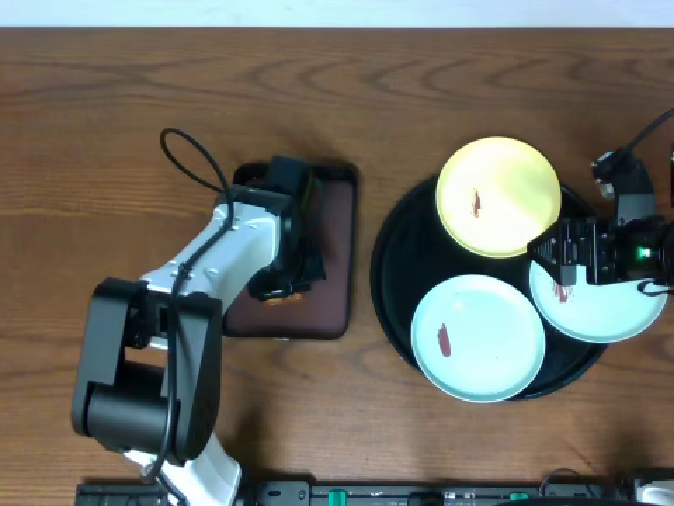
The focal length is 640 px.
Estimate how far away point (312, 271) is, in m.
0.827
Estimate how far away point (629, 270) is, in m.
0.623
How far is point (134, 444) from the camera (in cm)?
47.6
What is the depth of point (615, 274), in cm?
63.4
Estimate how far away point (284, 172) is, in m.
0.738
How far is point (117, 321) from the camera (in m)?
0.468
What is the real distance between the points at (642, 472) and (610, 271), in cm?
24.6
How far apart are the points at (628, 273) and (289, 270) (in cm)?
38.5
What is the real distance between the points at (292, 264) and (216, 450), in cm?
23.9
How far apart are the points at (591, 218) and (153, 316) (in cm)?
41.2
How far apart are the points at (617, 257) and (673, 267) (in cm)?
6.1
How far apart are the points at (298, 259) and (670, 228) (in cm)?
41.5
